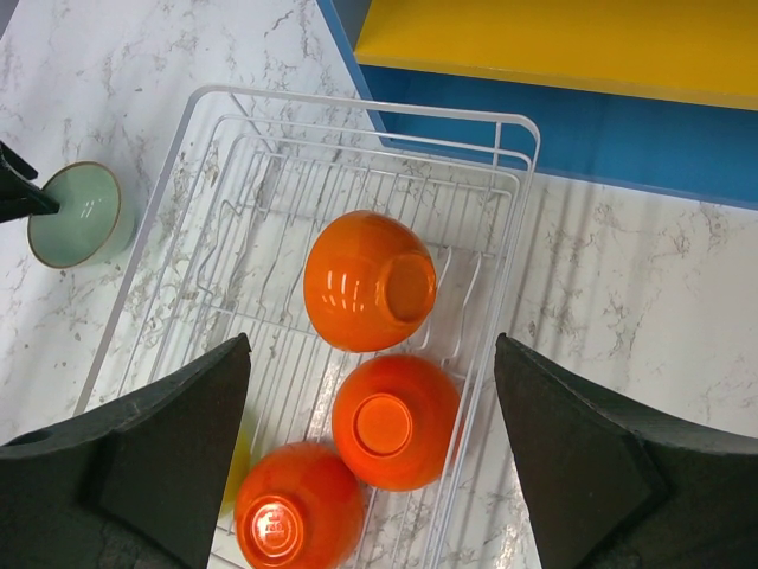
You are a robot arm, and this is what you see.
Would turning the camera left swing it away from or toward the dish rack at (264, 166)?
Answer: toward
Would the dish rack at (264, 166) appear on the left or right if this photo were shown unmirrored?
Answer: left
